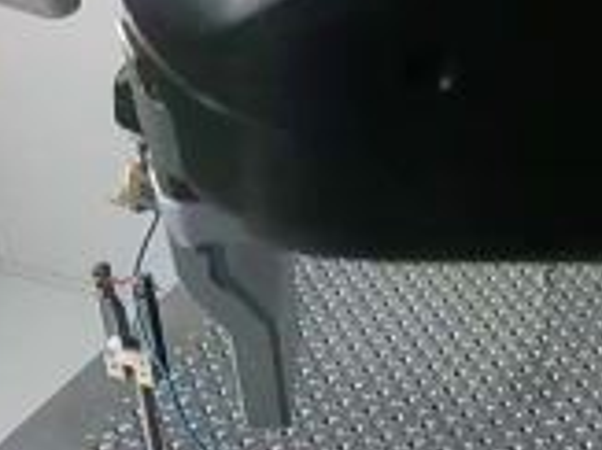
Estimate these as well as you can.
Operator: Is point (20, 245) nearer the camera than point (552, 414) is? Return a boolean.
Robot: false
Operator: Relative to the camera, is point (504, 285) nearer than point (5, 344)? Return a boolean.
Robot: true
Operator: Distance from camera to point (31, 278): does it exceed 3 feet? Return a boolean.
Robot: true
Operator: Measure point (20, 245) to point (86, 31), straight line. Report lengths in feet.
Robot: 1.8
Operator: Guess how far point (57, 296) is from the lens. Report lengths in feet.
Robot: 7.3
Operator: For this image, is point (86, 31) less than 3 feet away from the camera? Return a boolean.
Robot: false
